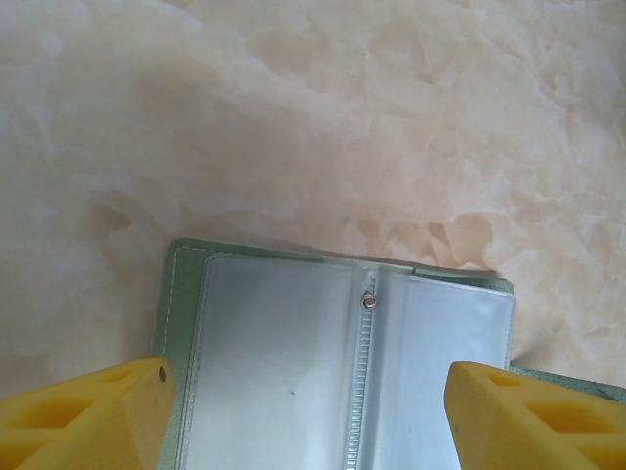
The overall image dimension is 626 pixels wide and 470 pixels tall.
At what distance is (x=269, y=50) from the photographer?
0.15m

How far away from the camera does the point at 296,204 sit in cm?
14.8

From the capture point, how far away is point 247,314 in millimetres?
132

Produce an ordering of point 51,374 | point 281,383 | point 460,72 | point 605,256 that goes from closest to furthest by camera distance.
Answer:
point 51,374 → point 281,383 → point 460,72 → point 605,256

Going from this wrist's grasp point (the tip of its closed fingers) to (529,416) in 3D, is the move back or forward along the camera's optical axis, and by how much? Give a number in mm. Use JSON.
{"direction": "back", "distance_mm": 29}

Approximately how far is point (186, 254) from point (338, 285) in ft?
0.19

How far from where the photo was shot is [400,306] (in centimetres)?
15.6

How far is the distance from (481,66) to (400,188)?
0.08 m

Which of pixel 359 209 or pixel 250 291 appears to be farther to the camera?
pixel 359 209

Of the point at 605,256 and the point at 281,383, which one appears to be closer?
the point at 281,383

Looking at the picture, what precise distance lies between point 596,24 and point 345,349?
24.5 cm

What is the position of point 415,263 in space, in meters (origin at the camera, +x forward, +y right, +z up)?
(0.169, 0.048, -0.011)

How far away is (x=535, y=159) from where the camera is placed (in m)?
0.20

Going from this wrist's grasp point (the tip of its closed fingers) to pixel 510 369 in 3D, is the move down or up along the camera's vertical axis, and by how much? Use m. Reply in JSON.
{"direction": "down", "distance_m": 0.030}

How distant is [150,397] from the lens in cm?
8.2

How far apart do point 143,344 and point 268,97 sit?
9.8 centimetres

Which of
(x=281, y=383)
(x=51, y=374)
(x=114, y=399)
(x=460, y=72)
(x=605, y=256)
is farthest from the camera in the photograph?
(x=605, y=256)

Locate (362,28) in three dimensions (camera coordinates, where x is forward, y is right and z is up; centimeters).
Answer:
(16.2, 2.4, 8.9)

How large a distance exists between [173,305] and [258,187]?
0.168 feet

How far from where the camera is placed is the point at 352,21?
0.16m

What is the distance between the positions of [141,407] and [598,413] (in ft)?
0.28

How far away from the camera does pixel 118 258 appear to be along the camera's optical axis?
123 mm

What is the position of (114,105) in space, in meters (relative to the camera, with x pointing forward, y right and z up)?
(0.124, -0.062, 0.043)

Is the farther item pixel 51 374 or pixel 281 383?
pixel 281 383

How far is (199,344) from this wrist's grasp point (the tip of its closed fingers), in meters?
0.05

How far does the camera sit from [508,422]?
6.7 centimetres

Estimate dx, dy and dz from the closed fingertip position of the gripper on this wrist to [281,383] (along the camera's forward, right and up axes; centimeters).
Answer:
(4.5, -1.0, -1.8)
